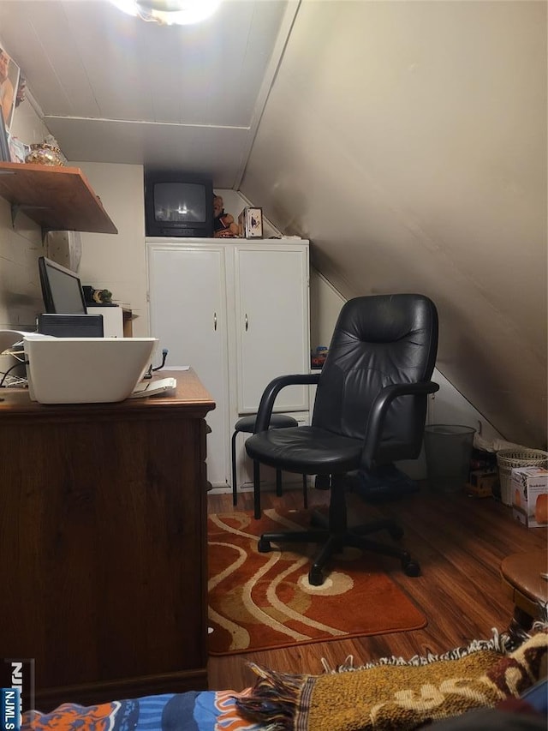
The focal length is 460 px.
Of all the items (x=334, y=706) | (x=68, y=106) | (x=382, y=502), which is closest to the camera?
(x=334, y=706)

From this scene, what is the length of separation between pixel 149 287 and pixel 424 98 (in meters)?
1.88

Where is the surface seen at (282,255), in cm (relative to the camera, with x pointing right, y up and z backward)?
(6, 70, -293)

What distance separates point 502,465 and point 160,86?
2638mm

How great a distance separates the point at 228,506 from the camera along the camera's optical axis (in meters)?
2.68

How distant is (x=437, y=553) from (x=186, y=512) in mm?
1374

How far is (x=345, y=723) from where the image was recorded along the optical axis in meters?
0.66

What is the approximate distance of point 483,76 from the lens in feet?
4.15

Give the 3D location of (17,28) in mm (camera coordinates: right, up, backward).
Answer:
(-946, 1242, -1688)

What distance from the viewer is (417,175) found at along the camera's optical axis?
5.78ft

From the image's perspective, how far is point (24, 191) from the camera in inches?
65.1

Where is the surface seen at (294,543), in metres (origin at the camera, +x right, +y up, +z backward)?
(0.10, -0.83, -2.13)

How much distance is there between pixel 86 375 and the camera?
1049 millimetres

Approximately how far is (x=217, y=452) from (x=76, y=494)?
5.97ft

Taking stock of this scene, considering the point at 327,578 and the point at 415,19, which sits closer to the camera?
the point at 415,19

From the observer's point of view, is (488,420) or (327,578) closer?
(327,578)

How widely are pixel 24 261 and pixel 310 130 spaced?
139 cm

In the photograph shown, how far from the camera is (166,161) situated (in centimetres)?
291

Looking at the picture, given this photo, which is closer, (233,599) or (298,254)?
(233,599)

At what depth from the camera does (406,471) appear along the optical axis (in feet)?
9.98

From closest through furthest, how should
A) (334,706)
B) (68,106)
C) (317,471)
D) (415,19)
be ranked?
1. (334,706)
2. (415,19)
3. (317,471)
4. (68,106)

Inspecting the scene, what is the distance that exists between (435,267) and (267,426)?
3.59 ft

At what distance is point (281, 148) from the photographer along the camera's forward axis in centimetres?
244
